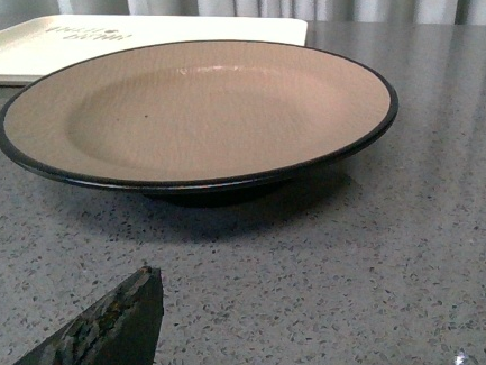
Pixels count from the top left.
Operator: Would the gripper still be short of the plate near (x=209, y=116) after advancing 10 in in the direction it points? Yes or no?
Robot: No.
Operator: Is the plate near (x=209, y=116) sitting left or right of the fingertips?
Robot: Left.
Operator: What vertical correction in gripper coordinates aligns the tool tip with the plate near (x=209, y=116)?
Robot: Down 1.9 in.
